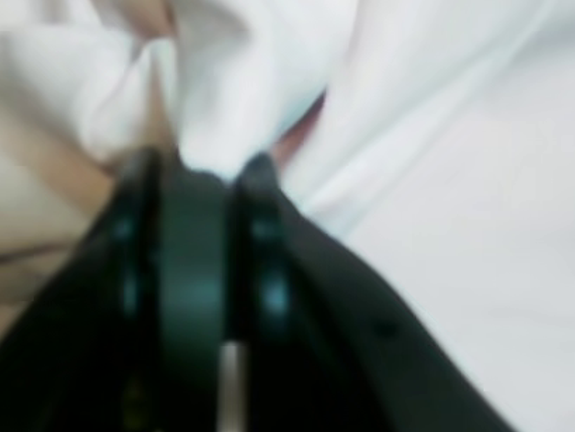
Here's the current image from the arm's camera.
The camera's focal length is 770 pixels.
(1) In this picture, how far from the camera is the spot at pixel (14, 266) in inches?
Solution: 6.7
(2) The spot at pixel (108, 235) and the spot at pixel (474, 220): which is further from the camera?
Solution: spot at pixel (474, 220)
(3) How far is the spot at pixel (491, 111) from me, looking through this camera in inches?
Solution: 6.8
